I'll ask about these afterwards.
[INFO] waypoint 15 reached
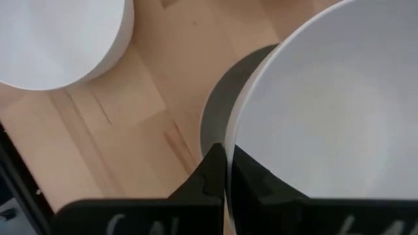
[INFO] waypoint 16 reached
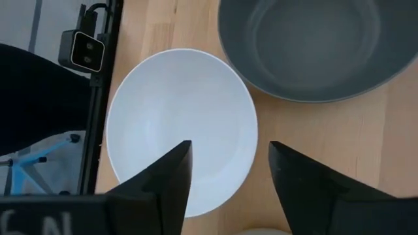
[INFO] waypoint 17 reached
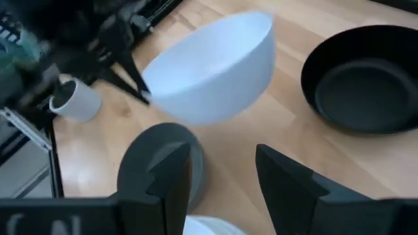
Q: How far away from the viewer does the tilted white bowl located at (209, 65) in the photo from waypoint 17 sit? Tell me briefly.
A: It's roughly 28.8 centimetres from the lens.
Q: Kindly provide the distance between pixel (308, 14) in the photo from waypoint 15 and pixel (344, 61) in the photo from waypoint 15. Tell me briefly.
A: It's about 13.7 centimetres.
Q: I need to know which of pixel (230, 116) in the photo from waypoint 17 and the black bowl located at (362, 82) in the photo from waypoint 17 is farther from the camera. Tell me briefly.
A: The farther one is the black bowl located at (362, 82) in the photo from waypoint 17.
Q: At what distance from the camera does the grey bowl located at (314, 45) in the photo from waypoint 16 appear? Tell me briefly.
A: It's 21.8 centimetres away.
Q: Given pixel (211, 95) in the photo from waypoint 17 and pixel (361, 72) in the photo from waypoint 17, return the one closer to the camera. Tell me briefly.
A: Closer: pixel (211, 95) in the photo from waypoint 17
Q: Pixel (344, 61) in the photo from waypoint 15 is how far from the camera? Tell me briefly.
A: Roughly 11.1 centimetres.
